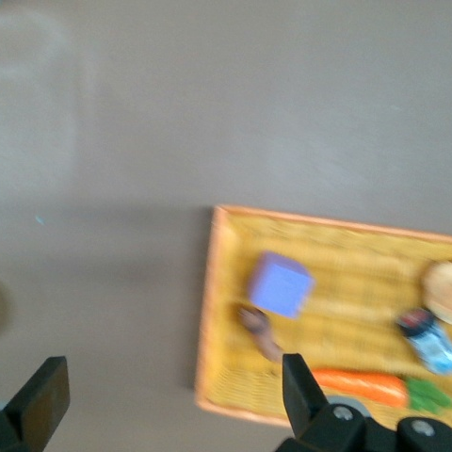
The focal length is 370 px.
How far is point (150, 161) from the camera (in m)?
0.53
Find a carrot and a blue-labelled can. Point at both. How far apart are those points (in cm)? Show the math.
Carrot: pixel (359, 384), depth ≈ 50.7 cm
Blue-labelled can: pixel (430, 341), depth ≈ 47.9 cm
Gap across the image ≈ 10.8 cm
Depth gap = 50.7 - 47.9 = 2.8 cm
Total distance = √(gap across the image² + depth gap²) = √(10.8² + 2.8²) = 11.2 cm
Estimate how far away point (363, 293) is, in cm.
52.0
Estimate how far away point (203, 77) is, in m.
0.51
